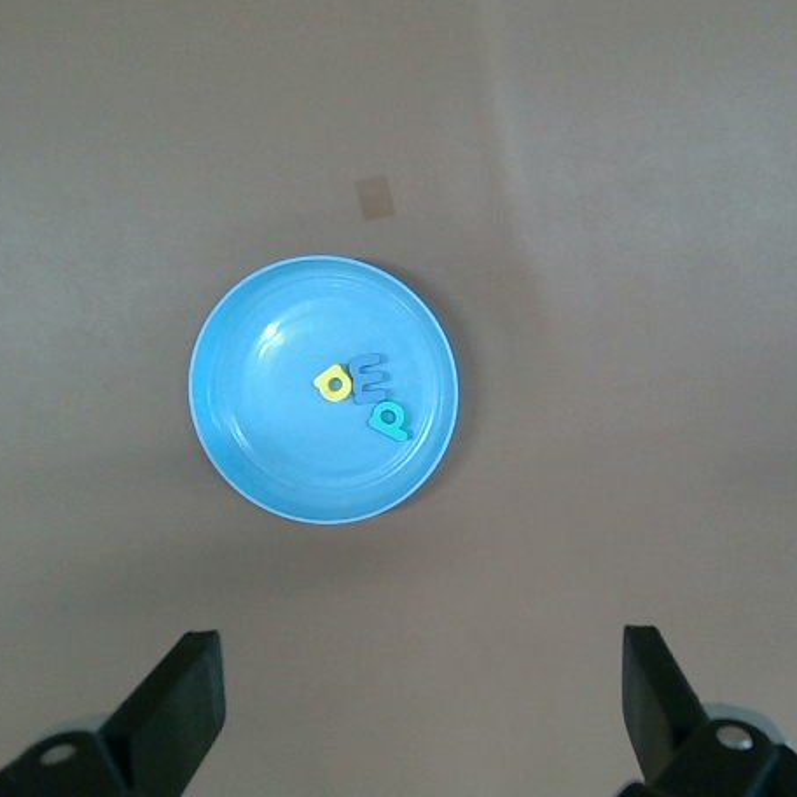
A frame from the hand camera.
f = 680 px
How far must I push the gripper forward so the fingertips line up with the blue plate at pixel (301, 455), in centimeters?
Around 35.6 cm.
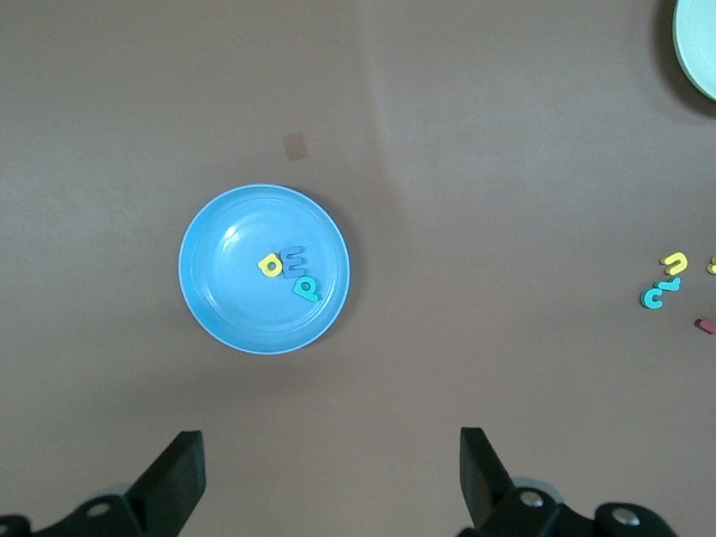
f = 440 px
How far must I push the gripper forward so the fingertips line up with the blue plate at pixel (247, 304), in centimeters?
Around 36.1 cm.
